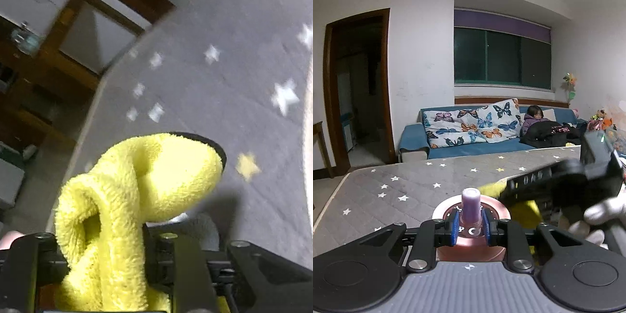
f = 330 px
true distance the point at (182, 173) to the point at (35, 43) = 263.9 centimetres.
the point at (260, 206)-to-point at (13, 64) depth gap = 285.6 centimetres.
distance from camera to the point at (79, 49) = 271.9 centimetres.
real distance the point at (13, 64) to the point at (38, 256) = 344.2 centimetres.
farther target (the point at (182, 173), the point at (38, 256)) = The point at (182, 173).
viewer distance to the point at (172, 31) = 48.7 centimetres.
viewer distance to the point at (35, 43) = 241.7 centimetres.
